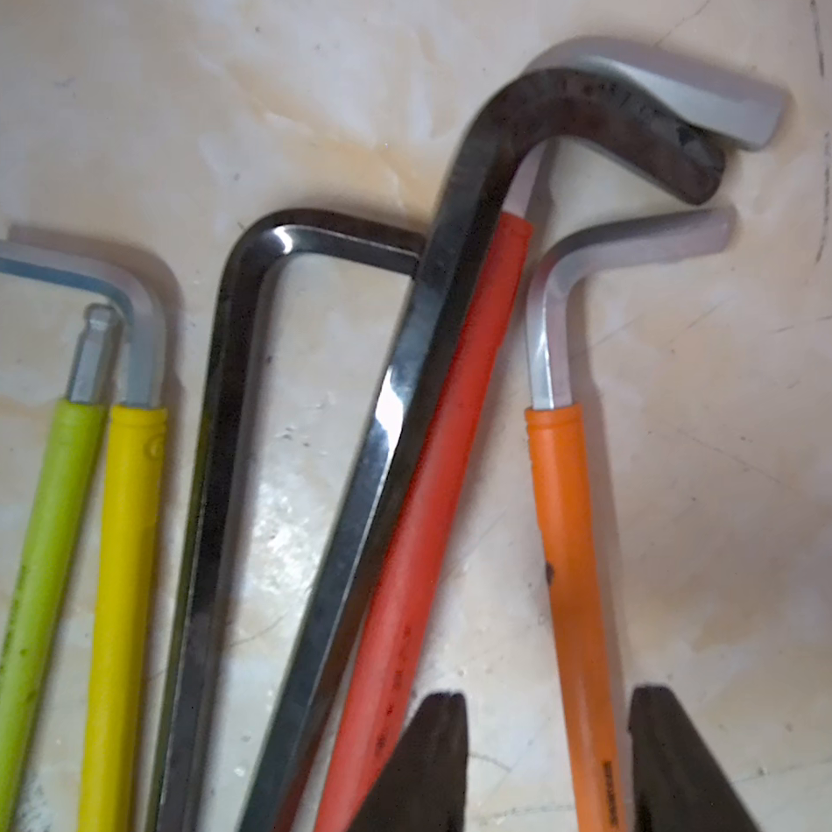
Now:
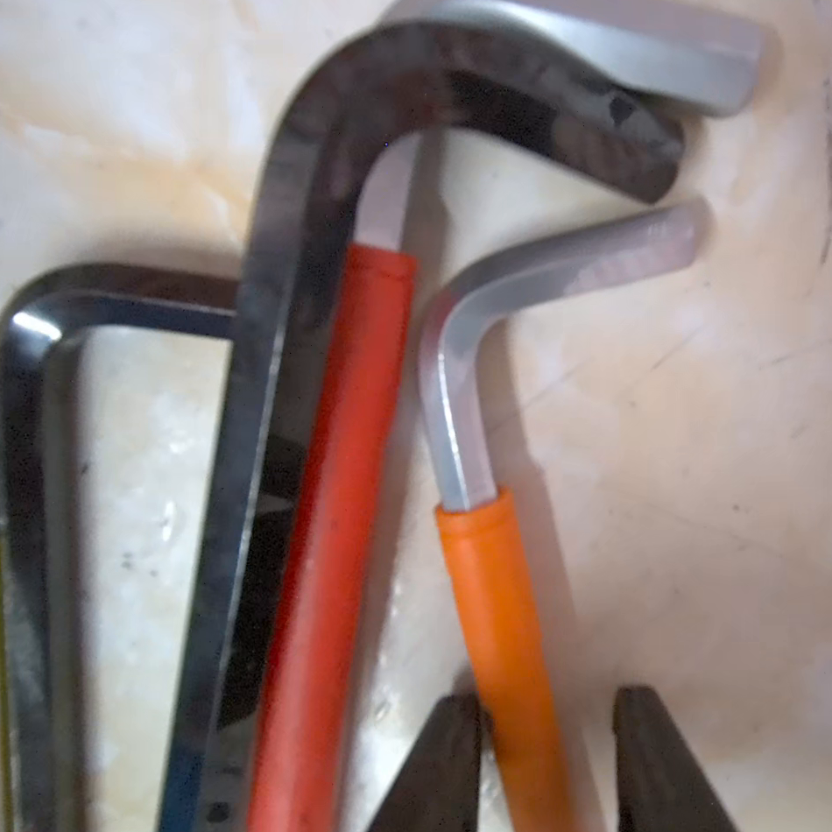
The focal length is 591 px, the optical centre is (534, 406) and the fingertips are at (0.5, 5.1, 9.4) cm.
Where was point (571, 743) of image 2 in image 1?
[606, 612]
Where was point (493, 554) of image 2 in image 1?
[565, 445]
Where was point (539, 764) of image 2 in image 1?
[584, 620]
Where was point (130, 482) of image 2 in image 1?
[299, 373]
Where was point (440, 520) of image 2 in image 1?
[529, 417]
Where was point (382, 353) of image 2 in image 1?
[504, 292]
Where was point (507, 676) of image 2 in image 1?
[567, 541]
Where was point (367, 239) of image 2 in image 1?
[510, 210]
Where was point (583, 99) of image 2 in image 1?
[663, 130]
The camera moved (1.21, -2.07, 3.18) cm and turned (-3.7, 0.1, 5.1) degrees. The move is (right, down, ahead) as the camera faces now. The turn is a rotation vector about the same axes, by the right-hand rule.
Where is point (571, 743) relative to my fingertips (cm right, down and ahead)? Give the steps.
Match in image 1: (606, 612)
Lens distortion: small
Corrected for the turn = (606, 612) rotated by (3.7, -0.1, -5.1) degrees = (620, 563)
Parallax in y = 563 - 743 = -180 px
Pixels from centre = 563 - 406 = 157 px
Depth = (focal length × move down - pixels from centre × move ahead) / parallax = (591 × (-2.07) - 157 × 3.18) / (-180) = (-1223.37 - 499.26) / (-180) = -1722.63 / (-180) = 9.6 cm
Right of the camera ≈ 0.6 cm
Down from the camera ≈ 5.1 cm
From the fingertips = (right, down, depth) - fingertips = (0.6, 5.1, 9.6) - (0.5, 5.1, 9.4) = (0.1, 0.0, 0.2) cm
Between the fingers? yes
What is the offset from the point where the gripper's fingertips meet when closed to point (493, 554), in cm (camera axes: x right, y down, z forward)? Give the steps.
Match in image 1: (565, 445)
Lens distortion: small
Corrected for the turn = (565, 445) rotated by (3.7, -0.1, -5.1) degrees = (566, 404)
Parallax in y = 404 - 554 = -150 px
Pixels from centre = 404 - 406 = -2 px
Depth = (focal length × move down - pixels from centre × move ahead) / parallax = (591 × (-2.07) - (-2) × 3.18) / (-150) = (-1223.37 - (-6.36)) / (-150) = -1217.01 / (-150) = 8.1 cm
Right of the camera = (x - centre x) × depth / focal length = (493 - 534) × 8.1 / 591 = -0.6 cm
Down from the camera = (y - centre y) × depth / focal length = (554 - 406) × 8.1 / 591 = 2.0 cm
From the fingertips = (right, down, depth) - fingertips = (-0.6, 2.0, 8.1) - (0.5, 5.1, 9.4) = (-1.1, -3.1, -1.3) cm
Between the fingers? no
